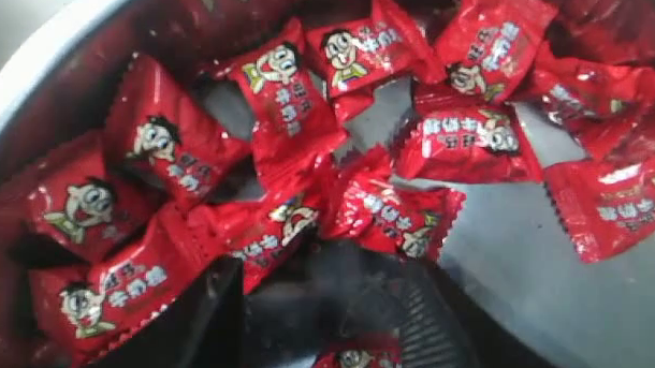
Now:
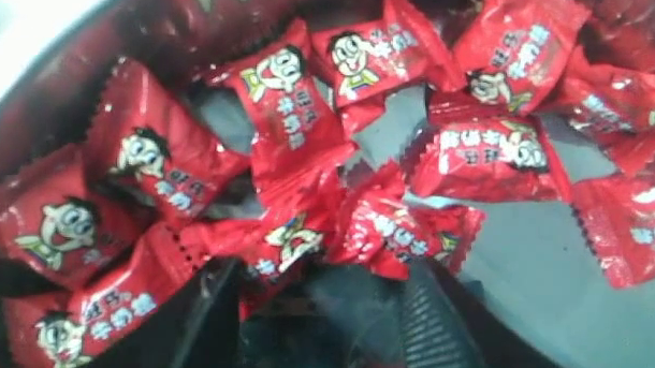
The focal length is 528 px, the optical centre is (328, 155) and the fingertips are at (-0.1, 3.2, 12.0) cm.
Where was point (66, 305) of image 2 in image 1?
[86, 276]
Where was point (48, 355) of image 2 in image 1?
[71, 321]
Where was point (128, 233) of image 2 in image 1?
[142, 212]
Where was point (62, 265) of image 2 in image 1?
[84, 239]
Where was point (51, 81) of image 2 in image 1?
[72, 75]
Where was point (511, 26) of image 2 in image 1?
[485, 23]
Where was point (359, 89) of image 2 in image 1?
[349, 81]
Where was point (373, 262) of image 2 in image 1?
[363, 236]
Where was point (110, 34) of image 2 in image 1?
[124, 33]
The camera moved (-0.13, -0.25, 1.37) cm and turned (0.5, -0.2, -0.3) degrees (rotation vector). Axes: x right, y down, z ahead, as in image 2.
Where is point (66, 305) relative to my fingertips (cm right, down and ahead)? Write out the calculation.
Same point in image 1: (86, 276)
Lens distortion: small
Corrected for the turn = (86, 276) rotated by (-0.5, 0.2, 0.3) degrees = (87, 279)
Shift in y = 279 − 305 = -26 px
Pixels from centre = 279 − 155 = 124 px
Depth = (focal length × move down − pixels from centre × move ahead) / shift = (528 × (-0.25) − 124 × 1.37) / (-26) = (-132 − 169.88) / (-26) = -301.88 / (-26) = 11.6 cm
Right of the camera = (x − centre x) × depth / focal length = (66 − 328) × 11.6 / 528 = -5.8 cm
Down from the camera = (y − centre y) × depth / focal length = (305 − 155) × 11.6 / 528 = 3.3 cm
From the fingertips = (right, down, depth) − fingertips = (-5.8, 3.3, 11.6) − (-0.1, 3.2, 12.0) = (-5.7, 0.1, -0.4) cm
If I closed now, would that point be between the fingertips? no
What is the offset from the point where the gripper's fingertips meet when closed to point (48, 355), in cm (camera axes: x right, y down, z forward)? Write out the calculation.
Same point in image 1: (71, 321)
Lens distortion: small
Corrected for the turn = (71, 321) rotated by (-0.5, 0.2, 0.3) degrees = (72, 324)
Shift in y = 324 − 355 = -31 px
Pixels from centre = 324 − 155 = 169 px
Depth = (focal length × move down − pixels from centre × move ahead) / shift = (528 × (-0.25) − 169 × 1.37) / (-31) = (-132 − 231.53) / (-31) = -363.53 / (-31) = 11.7 cm
Right of the camera = (x − centre x) × depth / focal length = (48 − 328) × 11.7 / 528 = -6.2 cm
Down from the camera = (y − centre y) × depth / focal length = (355 − 155) × 11.7 / 528 = 4.4 cm
From the fingertips = (right, down, depth) − fingertips = (-6.2, 4.4, 11.7) − (-0.1, 3.2, 12.0) = (-6.1, 1.2, -0.3) cm
If I closed now, would that point be between the fingertips? no
